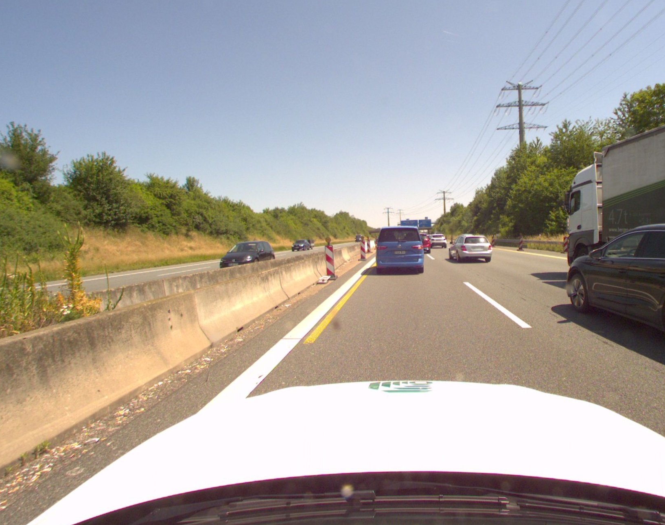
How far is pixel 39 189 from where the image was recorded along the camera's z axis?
114 ft

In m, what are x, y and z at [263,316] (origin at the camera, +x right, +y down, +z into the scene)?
(-1.25, 1.00, 7.95)

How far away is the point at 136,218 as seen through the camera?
46.9 m

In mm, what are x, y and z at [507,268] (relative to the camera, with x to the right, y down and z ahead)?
(7422, 272, 15762)

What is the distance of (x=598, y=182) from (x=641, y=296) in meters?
7.82

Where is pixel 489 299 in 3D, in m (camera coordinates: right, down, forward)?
(3.60, 0.85, 8.57)

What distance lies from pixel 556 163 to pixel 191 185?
62206mm

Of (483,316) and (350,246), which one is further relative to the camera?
(350,246)

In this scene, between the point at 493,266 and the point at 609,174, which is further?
the point at 493,266

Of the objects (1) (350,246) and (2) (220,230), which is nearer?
(1) (350,246)

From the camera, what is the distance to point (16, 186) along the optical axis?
3376 centimetres

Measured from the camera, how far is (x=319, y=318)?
7618mm

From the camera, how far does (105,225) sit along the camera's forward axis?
40.9 metres

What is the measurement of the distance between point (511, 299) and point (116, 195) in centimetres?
4247

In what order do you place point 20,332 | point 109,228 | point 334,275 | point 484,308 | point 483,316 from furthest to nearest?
point 109,228
point 334,275
point 484,308
point 483,316
point 20,332

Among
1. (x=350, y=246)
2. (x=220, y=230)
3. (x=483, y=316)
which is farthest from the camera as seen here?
(x=220, y=230)

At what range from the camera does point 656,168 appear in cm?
820

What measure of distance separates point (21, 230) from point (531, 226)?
45.3 metres

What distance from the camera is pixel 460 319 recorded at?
680cm

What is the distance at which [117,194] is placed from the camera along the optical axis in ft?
136

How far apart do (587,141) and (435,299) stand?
4372 centimetres

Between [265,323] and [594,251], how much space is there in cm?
570

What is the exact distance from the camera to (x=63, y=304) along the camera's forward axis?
4.51 meters
